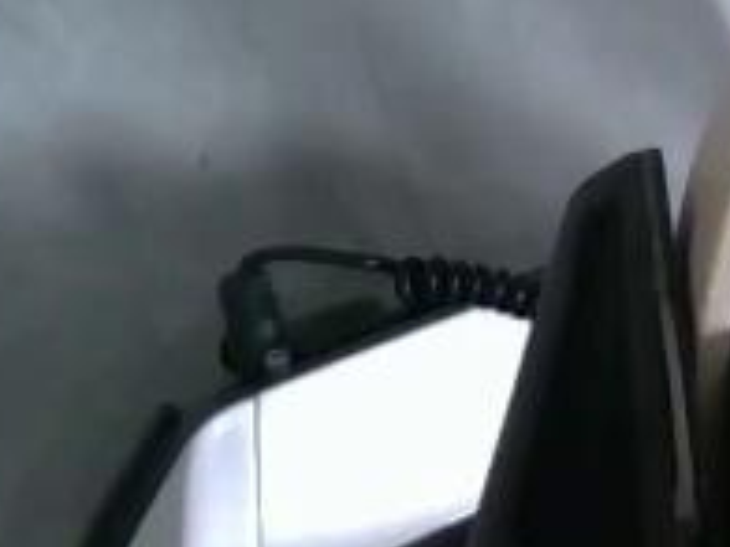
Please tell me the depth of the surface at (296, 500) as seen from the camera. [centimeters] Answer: Depth: 51.8 cm.
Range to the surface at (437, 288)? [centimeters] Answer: I'd say 53.9 cm.
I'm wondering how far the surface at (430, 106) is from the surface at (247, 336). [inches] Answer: I get 11.8 in.
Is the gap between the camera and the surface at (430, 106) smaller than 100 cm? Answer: Yes
